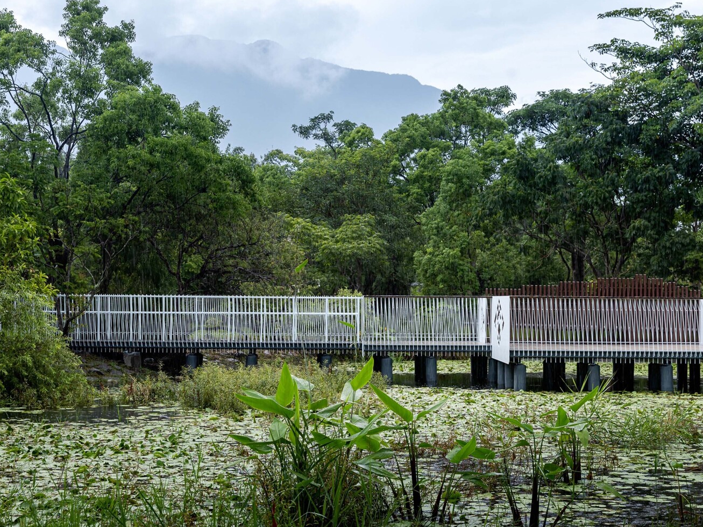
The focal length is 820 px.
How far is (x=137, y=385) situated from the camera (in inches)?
512

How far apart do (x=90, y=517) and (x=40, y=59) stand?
787 inches

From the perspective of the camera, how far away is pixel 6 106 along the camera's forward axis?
22282mm

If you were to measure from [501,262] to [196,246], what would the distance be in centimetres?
1064

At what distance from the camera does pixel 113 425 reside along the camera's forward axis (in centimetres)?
982

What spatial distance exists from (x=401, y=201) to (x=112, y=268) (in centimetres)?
1325

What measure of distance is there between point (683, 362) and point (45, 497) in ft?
44.6

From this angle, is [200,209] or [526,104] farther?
[526,104]

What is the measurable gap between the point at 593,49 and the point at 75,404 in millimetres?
19863

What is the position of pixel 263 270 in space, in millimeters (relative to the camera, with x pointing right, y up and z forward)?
(-2498, -192, 23183)

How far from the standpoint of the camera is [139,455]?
737 centimetres

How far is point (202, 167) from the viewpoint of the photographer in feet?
70.7

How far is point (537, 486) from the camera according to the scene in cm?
502

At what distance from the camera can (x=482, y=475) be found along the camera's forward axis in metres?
4.82

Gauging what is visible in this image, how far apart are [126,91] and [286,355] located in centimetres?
809

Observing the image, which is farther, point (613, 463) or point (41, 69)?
point (41, 69)

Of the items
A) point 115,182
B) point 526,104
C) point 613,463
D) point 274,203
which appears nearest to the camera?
point 613,463

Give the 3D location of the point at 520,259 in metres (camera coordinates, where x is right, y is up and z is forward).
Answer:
(5.94, 0.14, 28.58)

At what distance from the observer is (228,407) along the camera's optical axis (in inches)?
440

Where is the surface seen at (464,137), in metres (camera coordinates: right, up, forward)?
(5.11, 5.67, 36.87)

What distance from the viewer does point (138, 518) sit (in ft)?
13.1

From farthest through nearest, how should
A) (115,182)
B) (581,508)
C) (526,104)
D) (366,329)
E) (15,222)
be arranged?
(526,104) > (115,182) > (366,329) > (15,222) > (581,508)

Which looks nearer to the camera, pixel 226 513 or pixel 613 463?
pixel 226 513
